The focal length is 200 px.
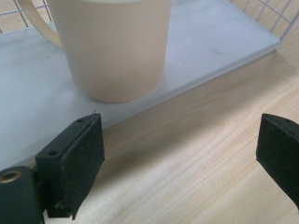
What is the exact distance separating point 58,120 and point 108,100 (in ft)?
0.141

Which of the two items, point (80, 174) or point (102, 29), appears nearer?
point (80, 174)

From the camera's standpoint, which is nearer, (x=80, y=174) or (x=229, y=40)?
(x=80, y=174)

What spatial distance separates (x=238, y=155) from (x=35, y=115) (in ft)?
0.577

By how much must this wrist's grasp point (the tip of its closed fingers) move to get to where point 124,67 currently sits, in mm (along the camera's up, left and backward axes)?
(40, 33, -35)

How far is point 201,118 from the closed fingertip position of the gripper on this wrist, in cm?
9.1

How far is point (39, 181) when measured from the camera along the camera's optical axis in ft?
0.215

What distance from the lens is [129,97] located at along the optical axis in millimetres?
177

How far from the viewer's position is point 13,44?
21.7 cm

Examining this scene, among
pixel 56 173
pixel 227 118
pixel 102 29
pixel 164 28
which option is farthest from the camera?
pixel 227 118

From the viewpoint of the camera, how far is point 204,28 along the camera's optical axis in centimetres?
25.6

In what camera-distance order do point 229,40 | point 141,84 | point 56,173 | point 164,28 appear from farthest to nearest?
point 229,40, point 141,84, point 164,28, point 56,173

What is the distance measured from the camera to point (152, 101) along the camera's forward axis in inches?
7.47

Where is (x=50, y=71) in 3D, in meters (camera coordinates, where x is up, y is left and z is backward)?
(0.039, 0.094, -0.198)

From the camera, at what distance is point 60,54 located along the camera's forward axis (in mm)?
212

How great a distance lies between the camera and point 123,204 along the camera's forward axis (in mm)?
150

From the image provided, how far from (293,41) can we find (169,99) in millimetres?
220

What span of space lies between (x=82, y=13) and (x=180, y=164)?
0.427ft

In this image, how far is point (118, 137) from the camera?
180 mm

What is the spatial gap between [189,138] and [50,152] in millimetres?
135

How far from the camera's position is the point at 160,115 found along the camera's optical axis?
0.196 metres

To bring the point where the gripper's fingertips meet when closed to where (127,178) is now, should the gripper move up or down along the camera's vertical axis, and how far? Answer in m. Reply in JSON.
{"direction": "down", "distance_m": 0.045}

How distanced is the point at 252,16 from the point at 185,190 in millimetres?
292

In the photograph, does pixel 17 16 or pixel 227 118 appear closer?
pixel 227 118

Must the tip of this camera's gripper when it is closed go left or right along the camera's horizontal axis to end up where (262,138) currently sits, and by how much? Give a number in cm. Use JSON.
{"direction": "right", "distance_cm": 3.6}

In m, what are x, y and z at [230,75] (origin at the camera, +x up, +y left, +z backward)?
(0.043, -0.095, -0.233)

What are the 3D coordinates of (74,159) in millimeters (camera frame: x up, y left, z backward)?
(-17, 26, -73)
